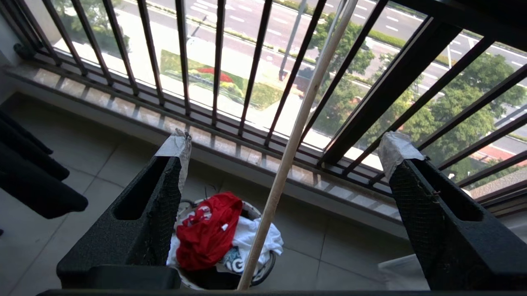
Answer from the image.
Is the red garment seen at (207, 230) farther from the camera than the spot at pixel (144, 132), or is it the other way around?
1) the spot at pixel (144, 132)
2) the red garment seen at (207, 230)
=> 1
How far is the laundry basket seen at (263, 267) located from the red garment seen at (207, 230)?
1) 0.343 metres
2) 0.237 metres
3) 0.718 metres
4) 0.496 metres
=> 2
the spot at pixel (297, 24) or the spot at pixel (338, 138) nearer to camera
1) the spot at pixel (338, 138)
2) the spot at pixel (297, 24)
=> 2
Which is at a greater distance from the camera, the laundry basket seen at (263, 267) or the spot at pixel (76, 189)?
1) the laundry basket seen at (263, 267)
2) the spot at pixel (76, 189)
=> 2
